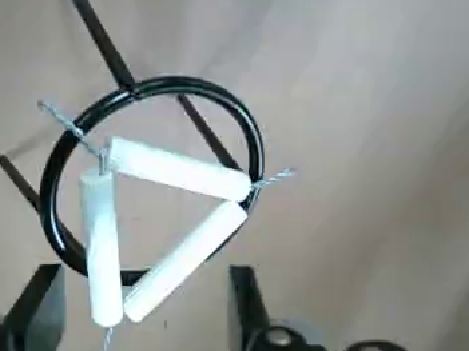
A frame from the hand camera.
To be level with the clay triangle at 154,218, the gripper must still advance 18.7cm.
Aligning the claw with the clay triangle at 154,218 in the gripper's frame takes 0.9cm to the left and 3.7cm down.
